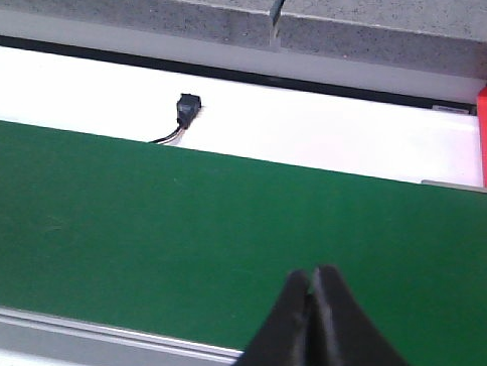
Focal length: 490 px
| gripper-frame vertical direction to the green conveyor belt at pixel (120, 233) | Down. |
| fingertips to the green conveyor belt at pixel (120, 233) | 25.5 cm. |
